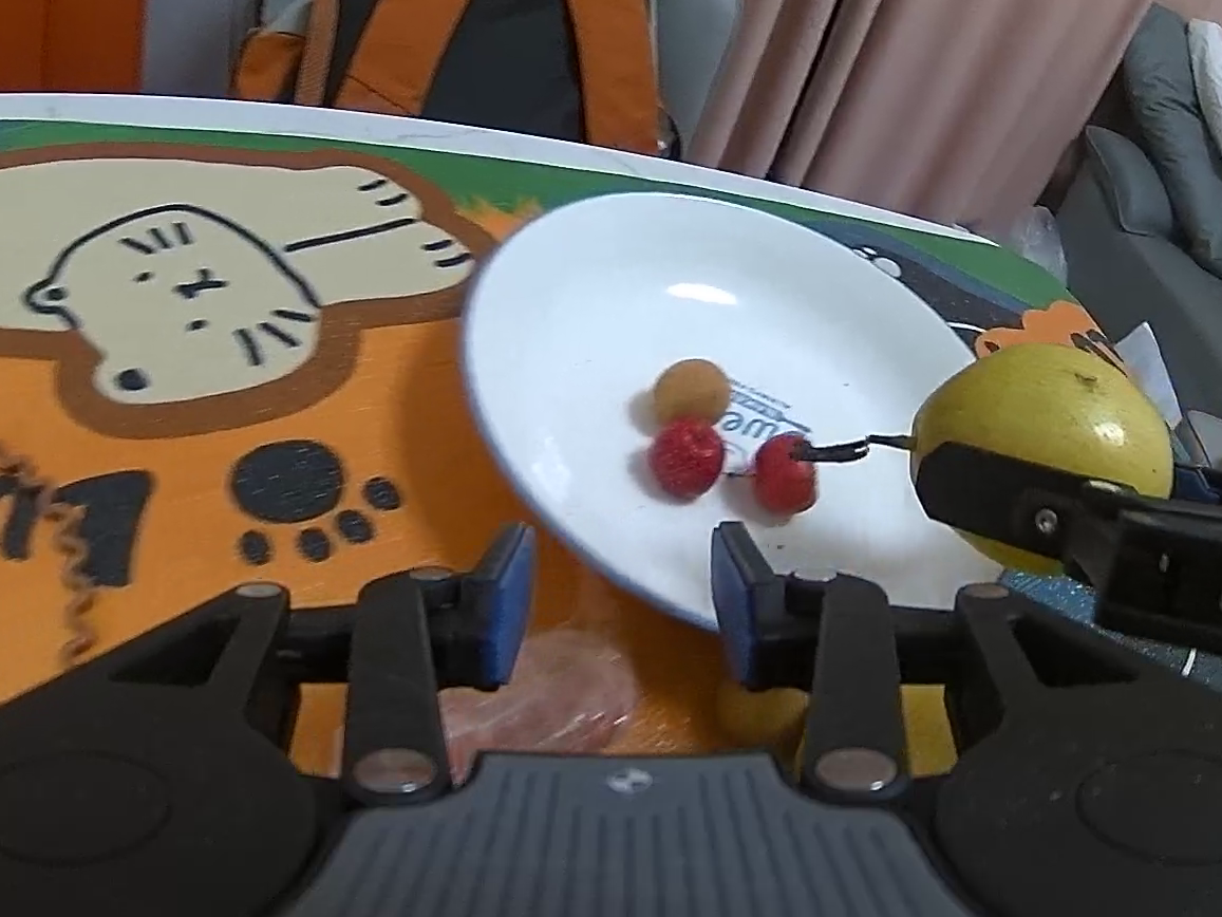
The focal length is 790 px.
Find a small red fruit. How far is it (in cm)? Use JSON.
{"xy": [689, 452], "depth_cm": 24.8}
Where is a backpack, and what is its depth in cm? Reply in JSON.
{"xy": [477, 14], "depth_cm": 58.4}
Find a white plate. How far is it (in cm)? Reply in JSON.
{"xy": [607, 291], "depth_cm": 29.9}
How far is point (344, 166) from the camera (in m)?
0.350
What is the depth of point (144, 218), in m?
0.286
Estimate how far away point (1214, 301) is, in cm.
147.2
